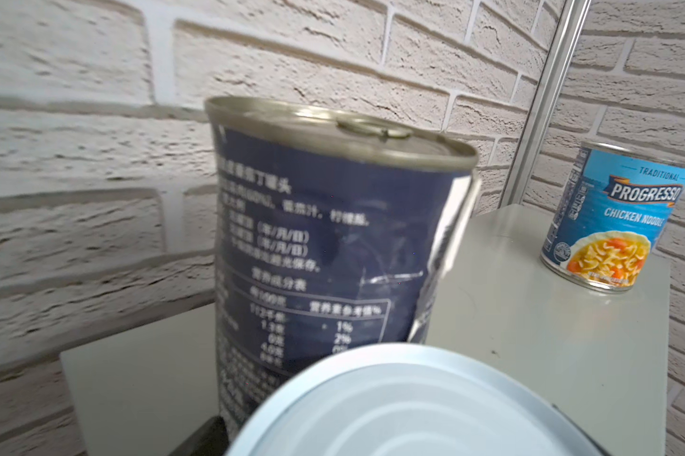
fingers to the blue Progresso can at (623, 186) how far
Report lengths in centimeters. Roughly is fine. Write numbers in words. twenty-seven centimetres
